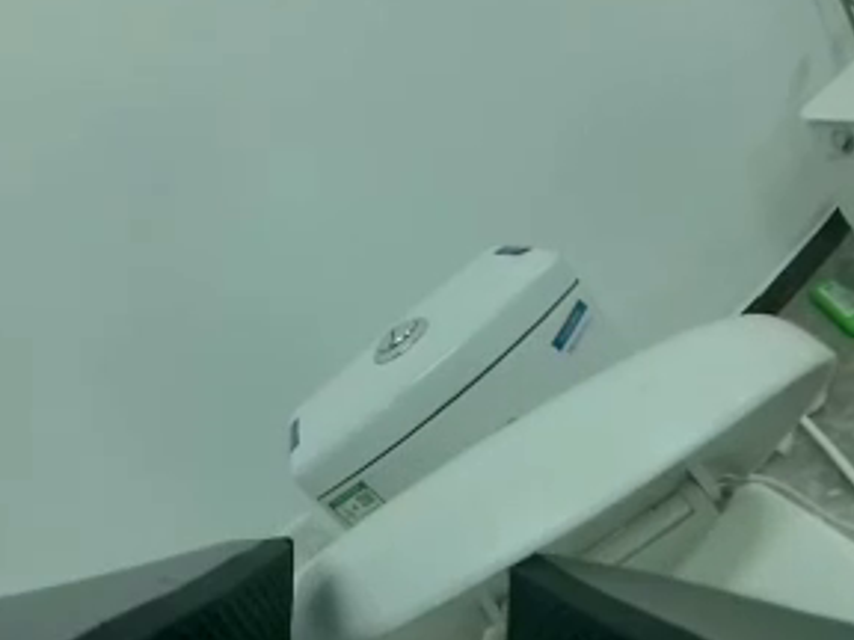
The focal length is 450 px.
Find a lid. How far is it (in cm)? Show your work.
Position in the image: (467, 324)
Edges: (291, 464), (553, 255)
Size in the image = √((553 − 291)² + (464 − 255)²) = 335 px
Actual size ≈ 31.7 cm
Depth = focal length × actual size / size in the image = 450 × 31.7 / 335 = 42.6 cm
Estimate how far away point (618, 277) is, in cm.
84.0
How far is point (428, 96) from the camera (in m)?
0.695
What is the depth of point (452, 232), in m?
0.762
